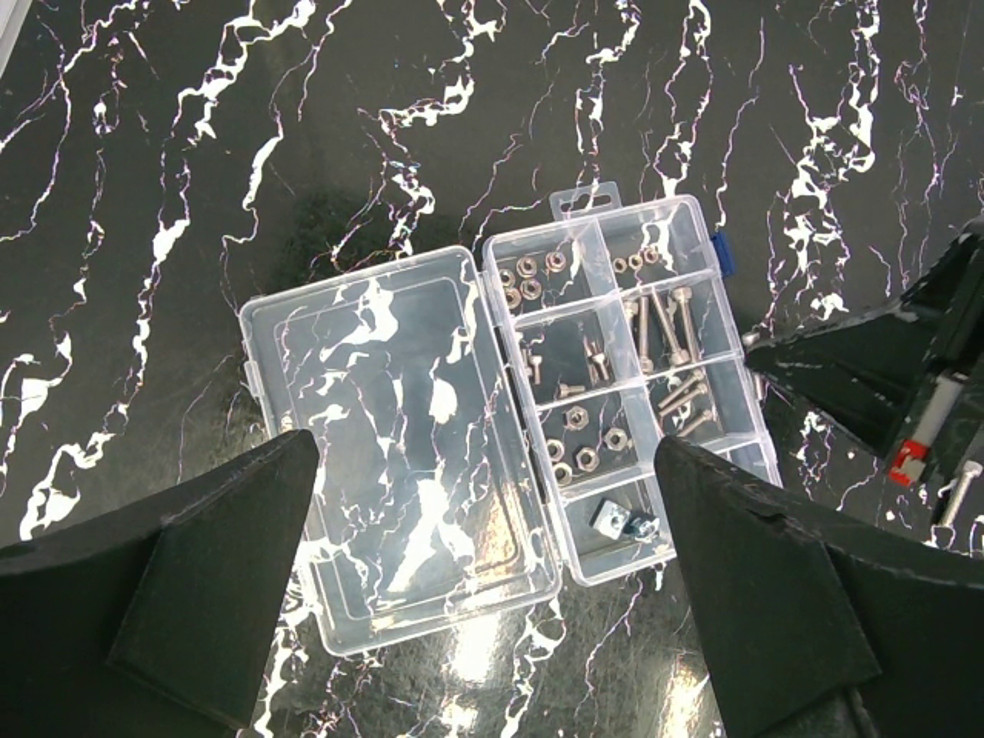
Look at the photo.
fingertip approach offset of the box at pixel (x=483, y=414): 0.133 m
